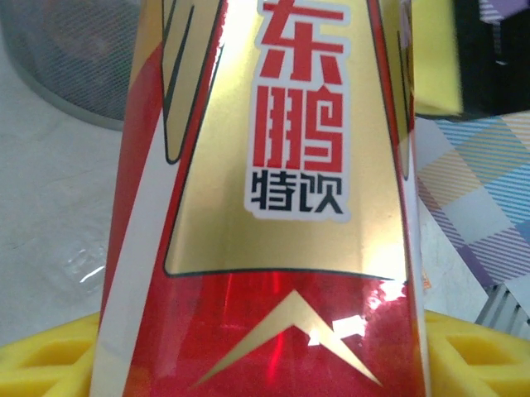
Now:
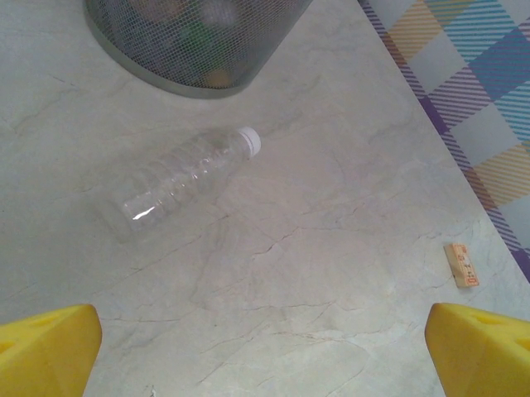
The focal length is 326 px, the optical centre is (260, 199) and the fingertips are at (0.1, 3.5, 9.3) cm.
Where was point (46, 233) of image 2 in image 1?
out of view
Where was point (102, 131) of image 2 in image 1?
[34, 178]
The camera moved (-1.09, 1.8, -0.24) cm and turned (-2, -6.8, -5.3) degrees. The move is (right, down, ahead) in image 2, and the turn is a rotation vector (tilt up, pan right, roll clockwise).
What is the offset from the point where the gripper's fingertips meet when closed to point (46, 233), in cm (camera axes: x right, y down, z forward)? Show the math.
Same point in image 1: out of view, so can't triangulate
Depth ≈ 24.2 cm
Right of the camera = (x - centre x) × depth / focal length = (46 - 260) × 24.2 / 326 = -15.9 cm
Down from the camera = (y - centre y) × depth / focal length = (233 - 199) × 24.2 / 326 = 2.5 cm
Offset = (right, down, depth) - fingertips = (-15.9, 2.5, 24.2) - (0.1, 3.5, 9.3) = (-16.0, -1.0, 14.9) cm
Between the fingers? no
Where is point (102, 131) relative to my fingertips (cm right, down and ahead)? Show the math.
Same point in image 1: (34, 178)
Lens distortion: small
With the camera's turn undone = (34, 178) rotated by (2, 6.8, 5.3) degrees = (90, 151)
Disparity in y = 151 - 131 = 20 px
Pixels from centre = 151 - 199 = -48 px
Depth = (focal length × move down - pixels from centre × move ahead) / disparity = (326 × 1.8 - (-48) × (-0.24)) / 20 = (586.8 - 11.52) / 20 = 575.28 / 20 = 28.8 cm
Right of the camera = (x - centre x) × depth / focal length = (102 - 260) × 28.8 / 326 = -14.0 cm
Down from the camera = (y - centre y) × depth / focal length = (131 - 199) × 28.8 / 326 = -6.0 cm
Offset = (right, down, depth) - fingertips = (-14.0, -6.0, 28.8) - (0.1, 3.5, 9.3) = (-14.1, -9.5, 19.5) cm
Between the fingers? no
